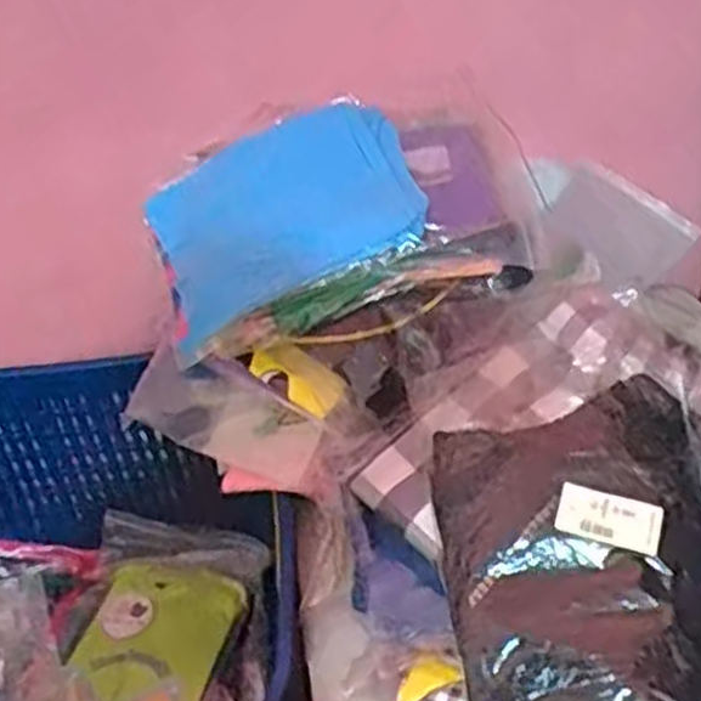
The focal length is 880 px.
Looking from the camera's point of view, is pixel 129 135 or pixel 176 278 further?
pixel 176 278

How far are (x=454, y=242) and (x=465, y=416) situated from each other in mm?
130

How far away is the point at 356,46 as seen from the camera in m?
0.726

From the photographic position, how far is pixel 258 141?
0.747 metres

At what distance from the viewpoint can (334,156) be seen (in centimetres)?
71.9

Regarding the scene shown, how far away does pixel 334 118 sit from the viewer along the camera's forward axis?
0.722 meters

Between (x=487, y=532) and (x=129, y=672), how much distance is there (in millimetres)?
497

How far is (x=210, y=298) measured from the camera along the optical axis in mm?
745

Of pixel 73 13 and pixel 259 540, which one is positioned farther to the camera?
pixel 259 540

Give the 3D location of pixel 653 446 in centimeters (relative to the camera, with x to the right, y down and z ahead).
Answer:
(19.1, 6.1, 56.5)

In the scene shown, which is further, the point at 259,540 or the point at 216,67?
the point at 259,540

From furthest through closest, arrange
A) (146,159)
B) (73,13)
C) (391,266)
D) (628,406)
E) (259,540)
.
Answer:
(259,540)
(146,159)
(391,266)
(628,406)
(73,13)

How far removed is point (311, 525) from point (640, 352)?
0.274m

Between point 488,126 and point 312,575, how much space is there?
383 mm

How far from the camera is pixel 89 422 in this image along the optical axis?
3.079 feet

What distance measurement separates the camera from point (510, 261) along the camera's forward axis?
0.684 metres

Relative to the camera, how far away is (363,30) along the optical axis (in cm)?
71.9

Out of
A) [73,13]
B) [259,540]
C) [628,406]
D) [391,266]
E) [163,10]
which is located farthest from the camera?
[259,540]

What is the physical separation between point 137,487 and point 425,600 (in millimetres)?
494

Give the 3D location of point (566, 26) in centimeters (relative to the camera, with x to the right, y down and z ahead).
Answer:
(20.7, -31.0, 84.4)

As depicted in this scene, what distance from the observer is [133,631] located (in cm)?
95.6

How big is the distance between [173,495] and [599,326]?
0.551m

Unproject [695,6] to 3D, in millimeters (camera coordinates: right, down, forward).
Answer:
(337, -336, 867)
